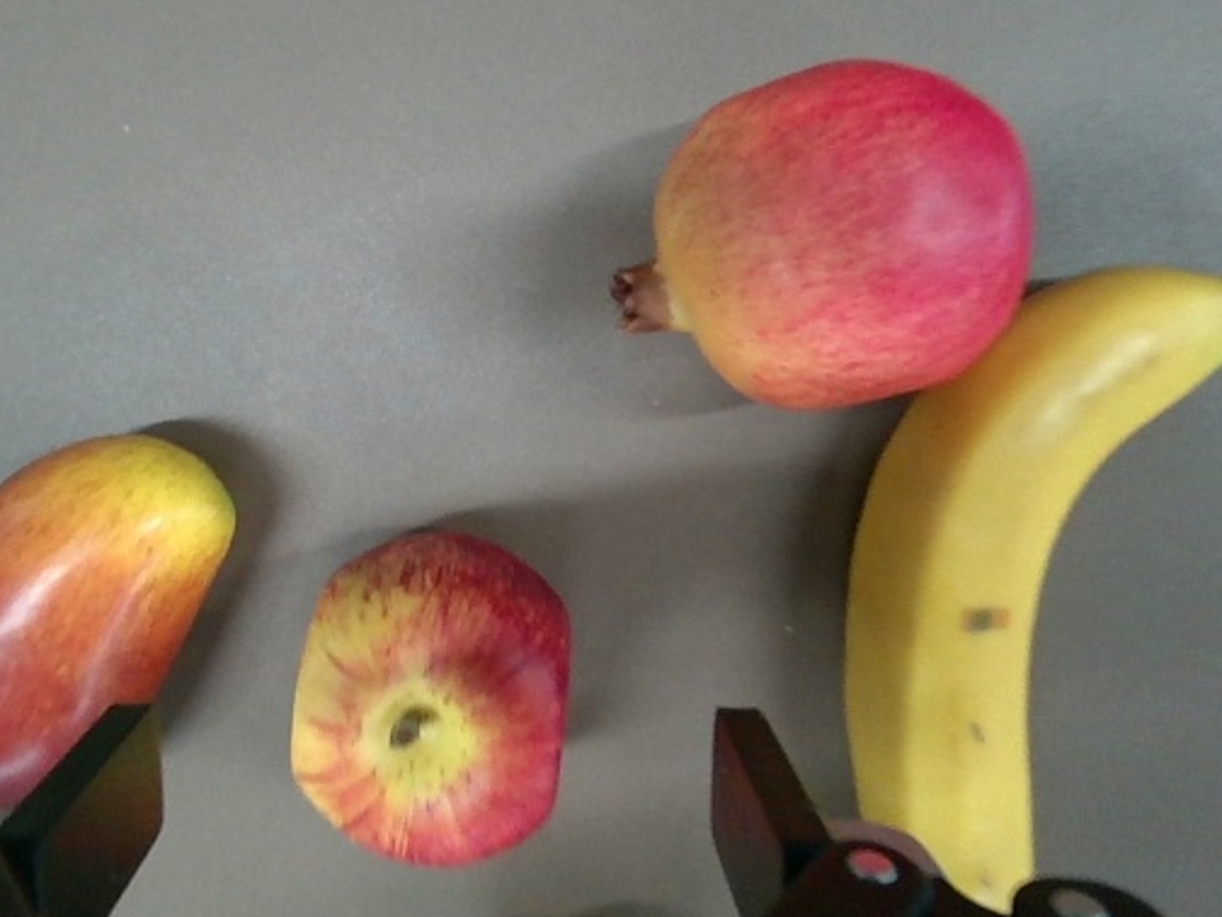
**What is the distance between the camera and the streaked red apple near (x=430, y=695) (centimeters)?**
20.3 cm.

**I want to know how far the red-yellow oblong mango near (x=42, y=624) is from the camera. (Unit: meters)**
0.219 m.

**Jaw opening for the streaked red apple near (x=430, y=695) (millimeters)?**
59 mm.

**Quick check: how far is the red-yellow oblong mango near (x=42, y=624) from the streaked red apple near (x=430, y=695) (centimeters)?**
9.4 cm.

